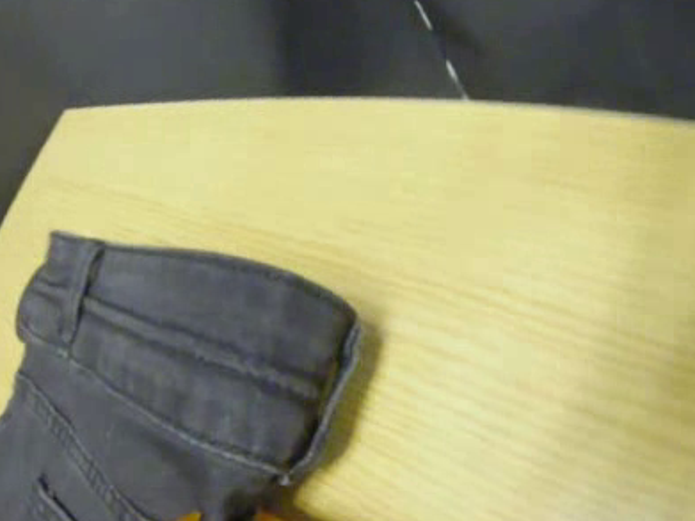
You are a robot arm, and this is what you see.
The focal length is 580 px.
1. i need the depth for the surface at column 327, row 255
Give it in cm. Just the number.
20
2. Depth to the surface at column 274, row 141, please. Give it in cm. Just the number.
25
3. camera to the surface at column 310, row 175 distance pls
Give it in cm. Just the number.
22
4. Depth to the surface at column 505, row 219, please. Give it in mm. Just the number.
165
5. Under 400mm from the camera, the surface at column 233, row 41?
Nope
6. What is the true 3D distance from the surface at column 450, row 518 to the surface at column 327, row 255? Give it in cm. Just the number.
11
